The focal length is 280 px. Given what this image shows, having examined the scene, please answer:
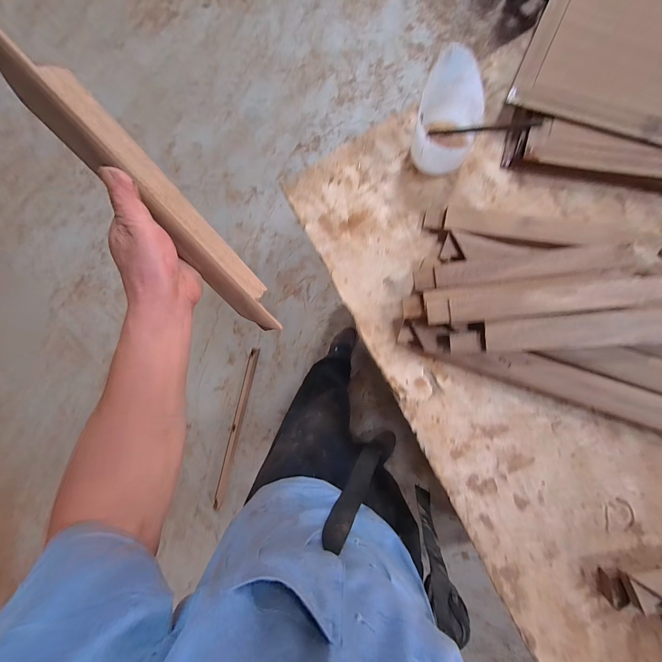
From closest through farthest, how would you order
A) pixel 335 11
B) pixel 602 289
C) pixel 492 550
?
pixel 602 289 → pixel 492 550 → pixel 335 11

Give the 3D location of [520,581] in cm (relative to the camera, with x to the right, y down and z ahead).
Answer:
(30.2, 39.9, 45.4)

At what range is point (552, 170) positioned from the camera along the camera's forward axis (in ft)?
1.508

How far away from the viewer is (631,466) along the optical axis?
44.0 centimetres

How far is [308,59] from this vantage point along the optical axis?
1271mm

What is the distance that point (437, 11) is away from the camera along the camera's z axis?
47.02 inches

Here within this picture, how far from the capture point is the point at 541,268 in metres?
0.413

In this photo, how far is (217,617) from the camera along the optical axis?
0.585 feet

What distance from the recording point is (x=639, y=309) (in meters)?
0.382

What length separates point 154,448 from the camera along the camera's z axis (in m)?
0.267

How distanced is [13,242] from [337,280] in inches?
78.04

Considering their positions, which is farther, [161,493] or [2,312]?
[2,312]

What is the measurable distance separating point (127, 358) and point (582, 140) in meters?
0.676

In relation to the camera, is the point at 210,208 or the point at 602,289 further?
the point at 210,208

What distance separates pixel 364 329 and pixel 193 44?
5.723 feet

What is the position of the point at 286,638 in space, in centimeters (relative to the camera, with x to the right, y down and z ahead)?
(-3.0, 20.6, 19.0)

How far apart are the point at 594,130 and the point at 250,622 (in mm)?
713

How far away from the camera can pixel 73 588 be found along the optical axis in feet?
0.601

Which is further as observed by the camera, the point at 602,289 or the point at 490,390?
the point at 490,390

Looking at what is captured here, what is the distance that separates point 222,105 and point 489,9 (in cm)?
118.4

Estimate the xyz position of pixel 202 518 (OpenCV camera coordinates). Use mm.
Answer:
(-587, 859, 1299)

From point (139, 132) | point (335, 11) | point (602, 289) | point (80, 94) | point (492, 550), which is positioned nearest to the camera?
point (80, 94)

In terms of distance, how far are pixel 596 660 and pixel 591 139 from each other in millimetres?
798
